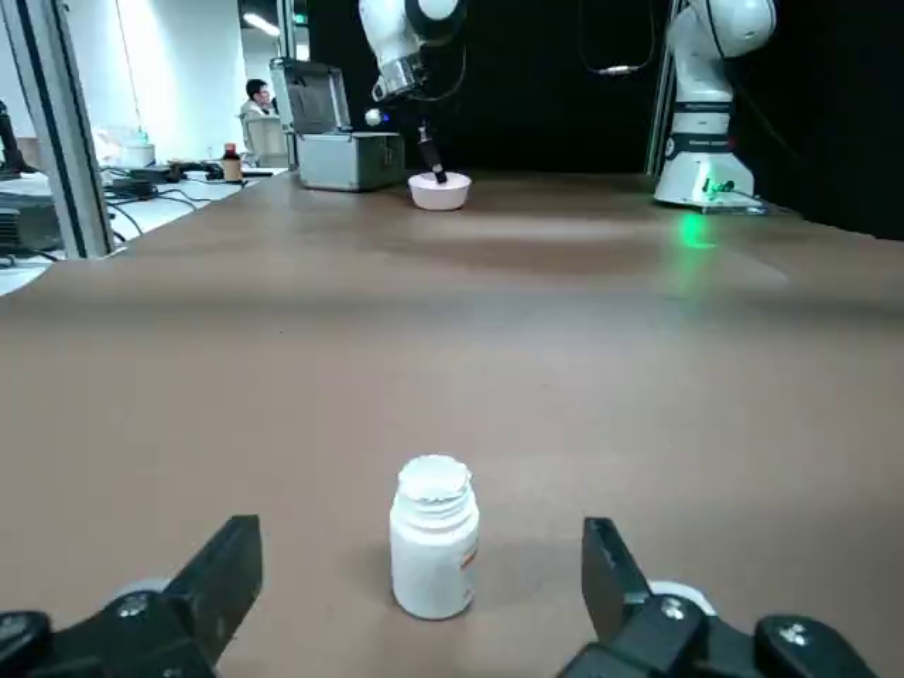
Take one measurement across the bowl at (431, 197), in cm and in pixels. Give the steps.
True size ~ 10.9 cm
Opposite edges: (411, 191), (468, 191)
Apparent size = 468 - 411 = 57 px
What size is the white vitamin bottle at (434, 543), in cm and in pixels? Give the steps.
True size ~ 6.2 cm
Opposite edges: (434, 455), (434, 619)
Apparent size = 619 - 455 = 164 px
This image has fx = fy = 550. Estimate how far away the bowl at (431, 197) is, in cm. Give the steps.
Distance = focal length * true size / apparent size = 550 * 10.9 / 57 = 105.2 cm
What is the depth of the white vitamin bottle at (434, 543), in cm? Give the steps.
Distance = focal length * true size / apparent size = 550 * 6.2 / 164 = 20.8 cm
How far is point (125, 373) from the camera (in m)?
0.393
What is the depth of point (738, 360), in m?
0.437
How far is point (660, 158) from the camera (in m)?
1.756
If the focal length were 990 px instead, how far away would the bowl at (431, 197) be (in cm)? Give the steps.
Distance = focal length * true size / apparent size = 990 * 10.9 / 57 = 189.3 cm
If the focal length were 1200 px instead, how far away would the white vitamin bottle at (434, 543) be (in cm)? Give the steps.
Distance = focal length * true size / apparent size = 1200 * 6.2 / 164 = 45.4 cm
